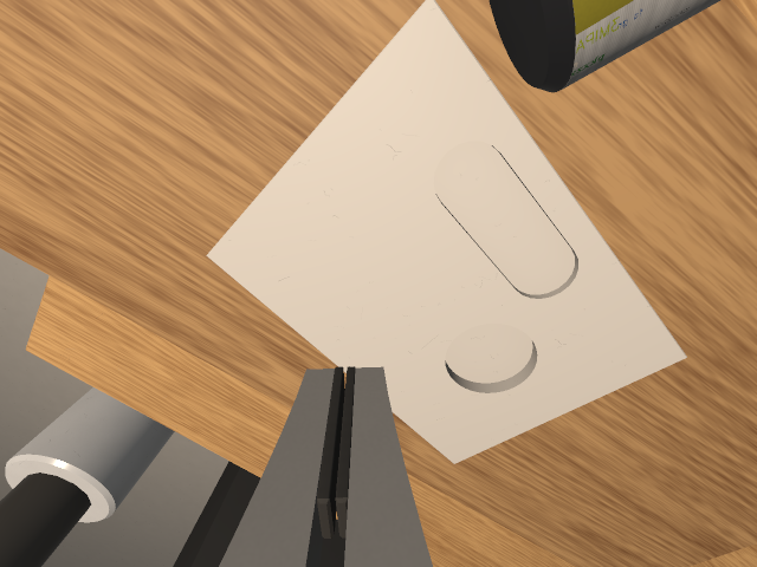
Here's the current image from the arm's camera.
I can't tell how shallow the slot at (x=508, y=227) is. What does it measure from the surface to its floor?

~0.4 cm

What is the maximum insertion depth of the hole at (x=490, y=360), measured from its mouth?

~0.8 cm

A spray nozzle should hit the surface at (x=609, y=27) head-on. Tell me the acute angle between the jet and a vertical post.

~38°

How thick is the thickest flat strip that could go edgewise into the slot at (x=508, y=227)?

~2.9 cm

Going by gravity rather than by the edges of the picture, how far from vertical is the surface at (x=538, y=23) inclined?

~0°

